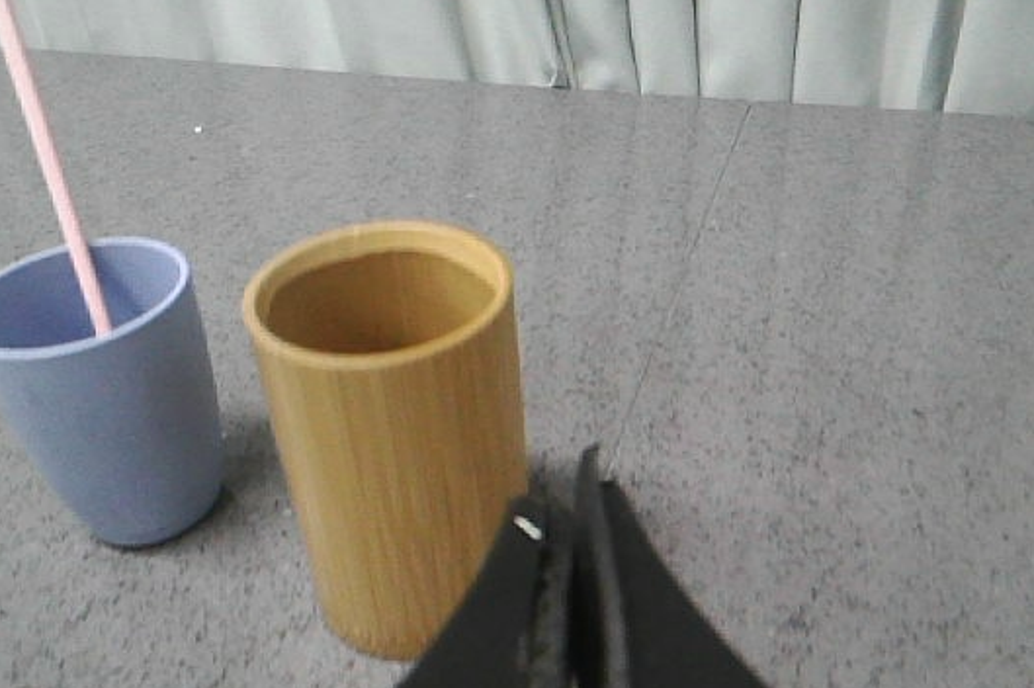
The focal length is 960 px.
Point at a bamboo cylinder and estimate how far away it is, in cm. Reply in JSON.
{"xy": [382, 323], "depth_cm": 33.8}
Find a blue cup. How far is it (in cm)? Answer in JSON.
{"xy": [112, 413], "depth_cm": 33.2}
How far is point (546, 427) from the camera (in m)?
0.432
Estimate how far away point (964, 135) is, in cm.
67.2
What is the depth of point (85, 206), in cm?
64.8
